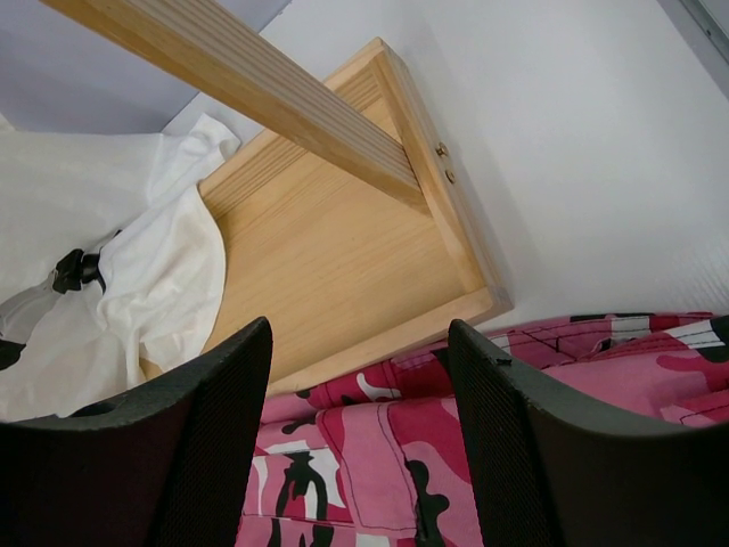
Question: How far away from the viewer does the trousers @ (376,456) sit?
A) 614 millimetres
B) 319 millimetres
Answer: B

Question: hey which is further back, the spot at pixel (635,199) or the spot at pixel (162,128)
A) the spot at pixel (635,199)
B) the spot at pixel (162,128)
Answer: B

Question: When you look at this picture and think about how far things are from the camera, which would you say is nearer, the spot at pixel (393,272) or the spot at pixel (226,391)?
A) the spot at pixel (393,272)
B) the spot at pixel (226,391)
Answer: B

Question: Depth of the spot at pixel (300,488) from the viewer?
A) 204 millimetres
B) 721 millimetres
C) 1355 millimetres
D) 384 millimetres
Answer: D

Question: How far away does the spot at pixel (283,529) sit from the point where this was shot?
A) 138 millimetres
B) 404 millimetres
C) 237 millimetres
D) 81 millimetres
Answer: B

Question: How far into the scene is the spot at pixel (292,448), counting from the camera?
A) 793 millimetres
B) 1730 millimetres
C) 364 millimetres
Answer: C

